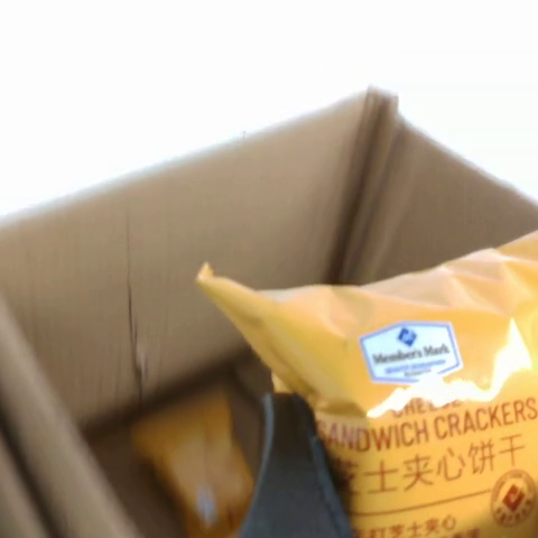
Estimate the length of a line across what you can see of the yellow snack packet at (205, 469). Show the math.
Actual size: about 4.9 cm
Opposite edges: (166, 484), (243, 456)
Apparent size = sqrt((243 - 166)^2 + (484 - 456)^2) = 82 px
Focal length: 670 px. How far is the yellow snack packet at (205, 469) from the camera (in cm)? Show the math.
Depth = focal length * actual size / apparent size = 670 * 4.9 / 82 = 40.0 cm
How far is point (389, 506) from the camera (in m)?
0.089
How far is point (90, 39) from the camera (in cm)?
28.7
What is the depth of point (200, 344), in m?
0.445
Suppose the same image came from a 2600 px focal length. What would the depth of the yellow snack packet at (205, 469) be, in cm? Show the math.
Depth = focal length * actual size / apparent size = 2600 * 4.9 / 82 = 155.4 cm
